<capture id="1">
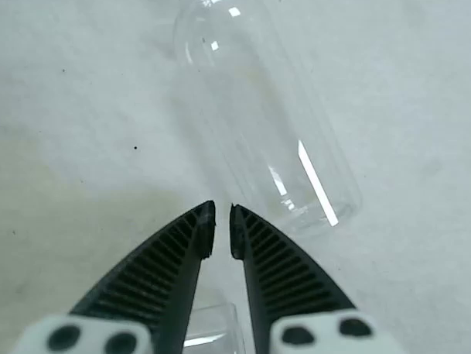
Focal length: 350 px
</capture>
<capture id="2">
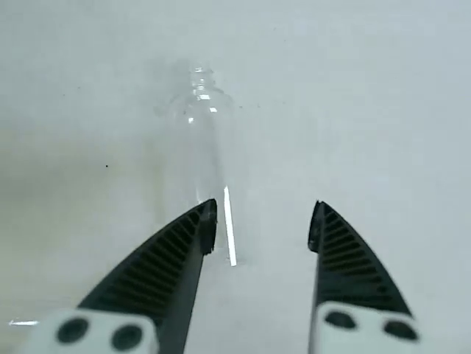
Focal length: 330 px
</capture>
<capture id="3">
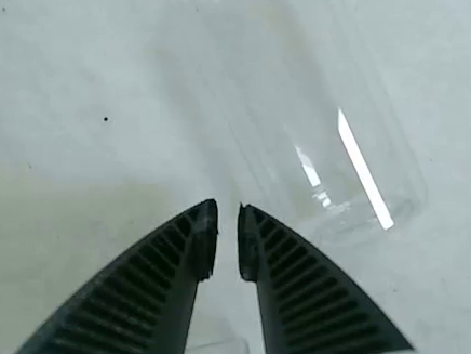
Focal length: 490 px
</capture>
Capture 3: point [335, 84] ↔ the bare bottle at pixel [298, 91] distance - 1.2 cm.
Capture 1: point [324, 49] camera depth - 15.6 cm.
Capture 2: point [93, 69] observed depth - 18.4 cm.
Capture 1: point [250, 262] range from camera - 10.4 cm.
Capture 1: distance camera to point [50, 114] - 15.1 cm.
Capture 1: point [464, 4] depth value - 16.0 cm.
